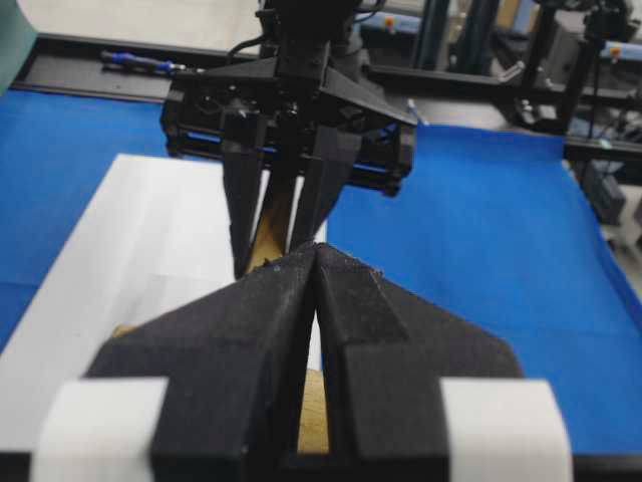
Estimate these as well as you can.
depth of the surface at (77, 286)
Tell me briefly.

The camera is separated from the surface at (77, 286) by 20.1in.

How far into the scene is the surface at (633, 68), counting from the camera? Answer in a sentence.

In this image, the depth of the surface at (633, 68) is roughly 118.2in.

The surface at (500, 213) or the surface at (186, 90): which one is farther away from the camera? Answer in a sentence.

Of the surface at (500, 213) and the surface at (186, 90), the camera is farther from the surface at (500, 213).

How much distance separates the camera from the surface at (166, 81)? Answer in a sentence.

The distance between the lens and the surface at (166, 81) is 33.2in.

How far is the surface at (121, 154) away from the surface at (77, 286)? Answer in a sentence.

The straight-line distance between the surface at (121, 154) and the surface at (77, 286) is 8.5in.

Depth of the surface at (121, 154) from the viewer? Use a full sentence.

The distance between the camera and the surface at (121, 154) comes out to 26.9in.

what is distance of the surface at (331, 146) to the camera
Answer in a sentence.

The photo places the surface at (331, 146) at a depth of 12.8in.

